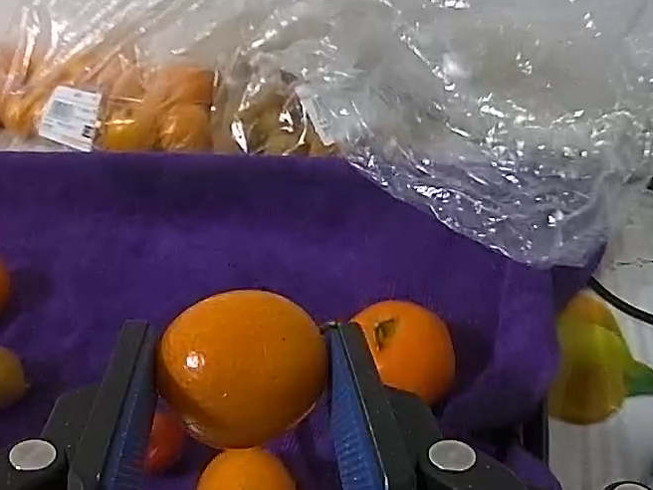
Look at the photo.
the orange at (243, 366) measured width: 1.2 in.
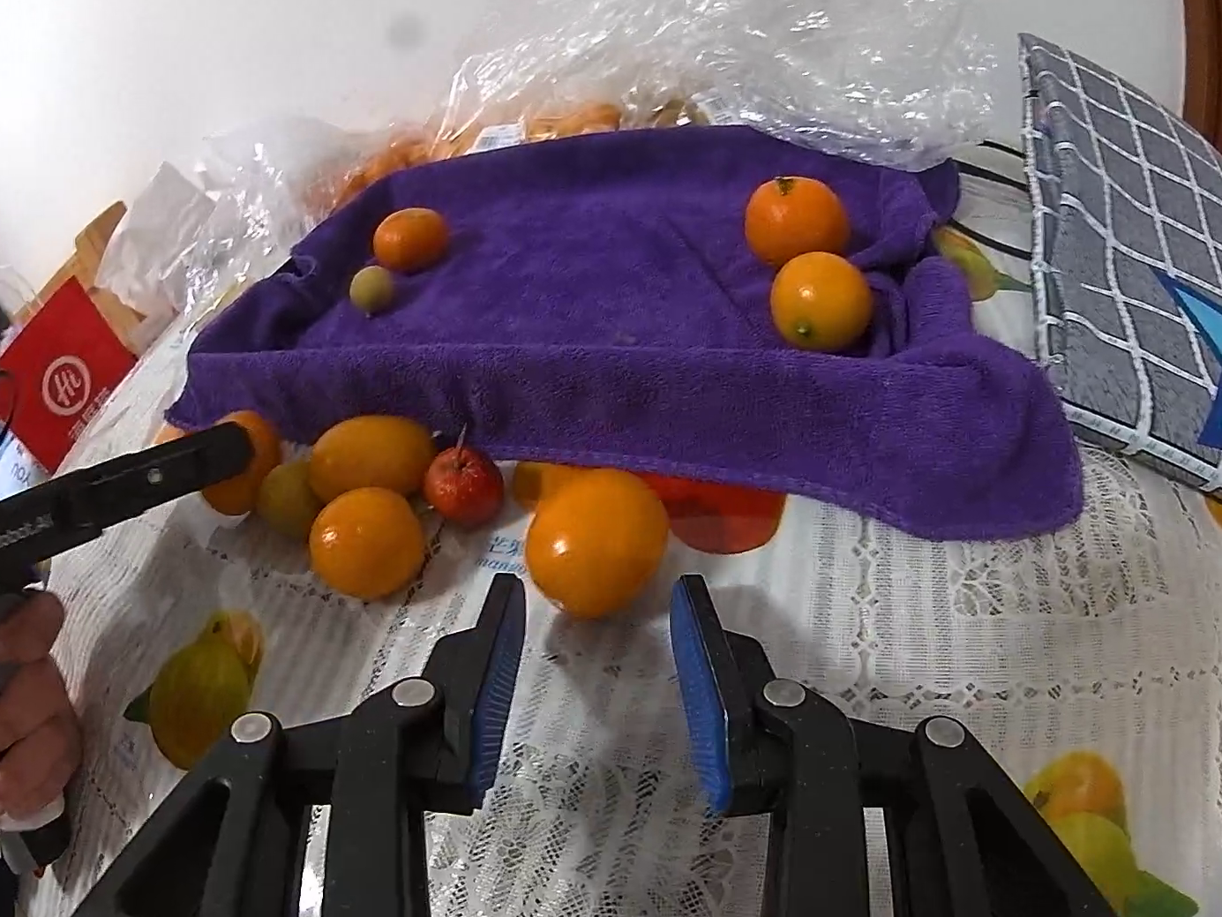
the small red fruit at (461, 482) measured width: 0.9 in.
